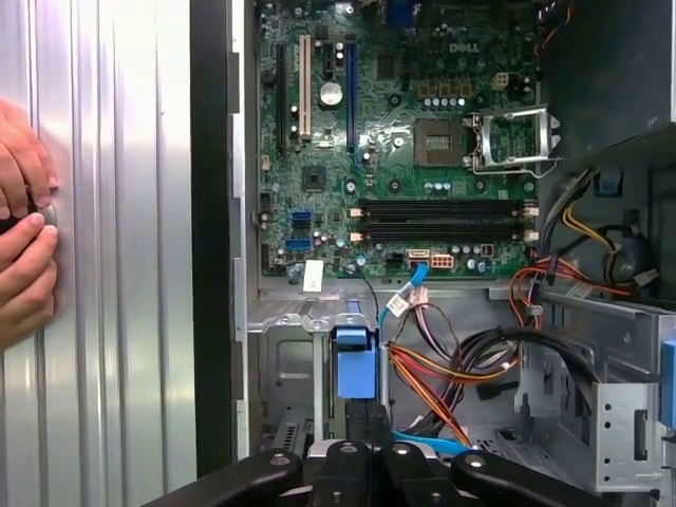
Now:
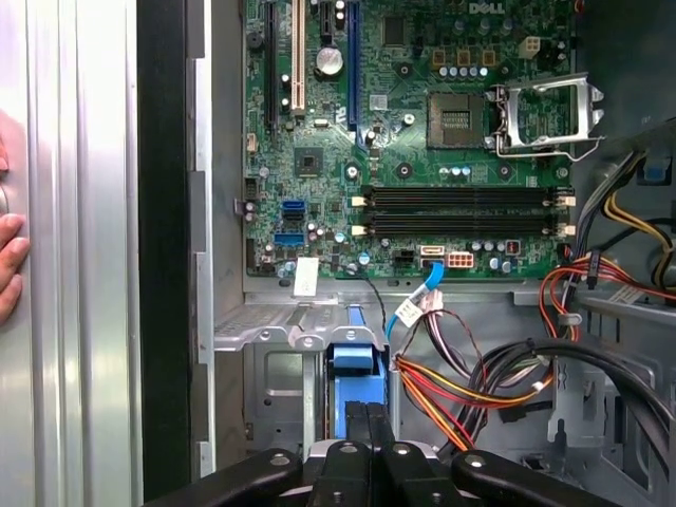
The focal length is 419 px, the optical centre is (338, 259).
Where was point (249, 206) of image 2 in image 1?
[264, 216]
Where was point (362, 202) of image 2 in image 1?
[359, 213]
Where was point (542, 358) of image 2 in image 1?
[511, 344]
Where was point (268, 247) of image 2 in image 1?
[280, 251]
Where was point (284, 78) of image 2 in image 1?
[293, 109]
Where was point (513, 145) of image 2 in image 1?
[487, 164]
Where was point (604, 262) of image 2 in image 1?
[561, 263]
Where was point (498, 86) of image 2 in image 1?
[474, 113]
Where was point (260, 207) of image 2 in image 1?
[273, 217]
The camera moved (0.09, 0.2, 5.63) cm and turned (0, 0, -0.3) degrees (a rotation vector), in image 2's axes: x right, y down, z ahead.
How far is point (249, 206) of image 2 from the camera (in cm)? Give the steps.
In image 1: (264, 216)
Lens distortion: small
Without the rotation = (264, 216) rotated by (0, 0, 0.3) degrees = (264, 216)
Disparity in x = 264 − 249 = 15 px
Pixels from centre = 264 − 338 = -74 px
Depth = (focal length × move right − pixels from centre × move ahead) / disparity = (419 × 0.09 − (-74) × 5.63) / 15 = (37.71 − (-416.62)) / 15 = 454.33 / 15 = 30.3 cm
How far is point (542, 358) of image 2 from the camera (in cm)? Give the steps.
In image 1: (511, 344)
Lens distortion: small
Without the rotation = (511, 344) rotated by (0, 0, 0.3) degrees = (511, 345)
Disparity in x = 511 − 542 = -31 px
Pixels from centre = 511 − 338 = 173 px
Depth = (focal length × move right − pixels from centre × move ahead) / disparity = (419 × 0.09 − 173 × 5.63) / (-31) = (37.71 − 973.99) / (-31) = -936.28 / (-31) = 30.2 cm
